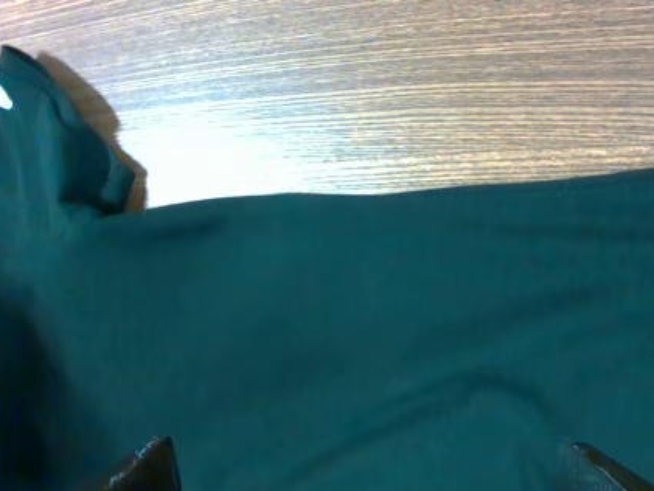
Operator: you're the gripper. is the fabric at (367, 344) less than 8 centimeters from your fingertips? Yes or no?
Robot: no
